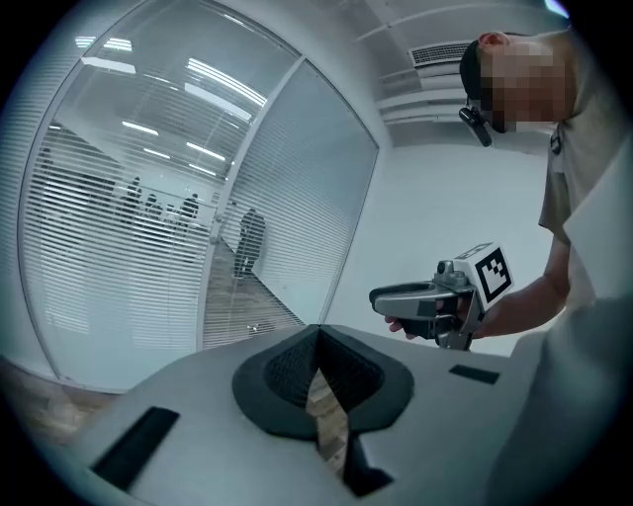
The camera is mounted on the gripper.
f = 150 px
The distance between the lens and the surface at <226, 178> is 24.6 inches.
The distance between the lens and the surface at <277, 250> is 36.9 inches.
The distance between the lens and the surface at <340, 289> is 60.6 inches.
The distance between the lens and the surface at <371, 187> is 58.8 inches.
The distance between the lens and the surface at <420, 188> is 52.5 inches.
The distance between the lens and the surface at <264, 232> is 33.4 inches.
